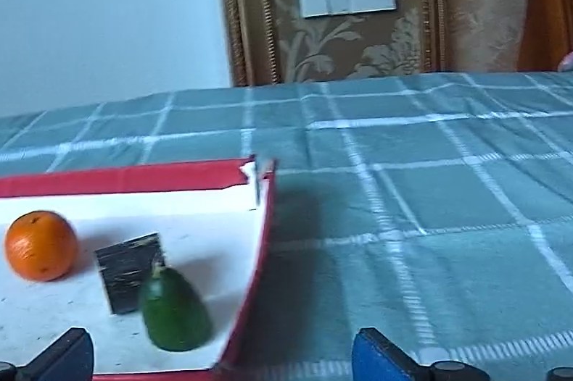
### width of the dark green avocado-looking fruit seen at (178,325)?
Around 2.7 cm.

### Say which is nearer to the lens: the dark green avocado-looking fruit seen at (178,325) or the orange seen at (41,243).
The dark green avocado-looking fruit.

